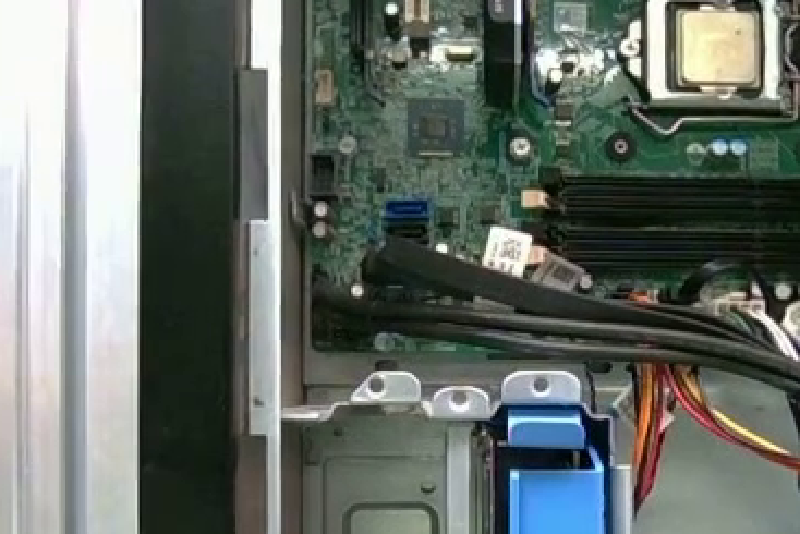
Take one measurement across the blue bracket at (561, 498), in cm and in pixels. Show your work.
True span ≈ 2.1 cm
Edges: (511, 498), (604, 498)
Span in pixels = 604 − 511 = 93 px
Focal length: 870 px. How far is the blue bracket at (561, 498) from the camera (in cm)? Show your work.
Distance = focal length × true span ÷ span in pixels = 870 × 2.1 ÷ 93 = 19.6 cm
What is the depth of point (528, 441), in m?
0.19
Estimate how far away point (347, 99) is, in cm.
32.8
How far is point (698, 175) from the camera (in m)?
0.33
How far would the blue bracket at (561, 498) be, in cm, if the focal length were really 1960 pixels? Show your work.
Distance = focal length × true span ÷ span in pixels = 1960 × 2.1 ÷ 93 = 44.3 cm
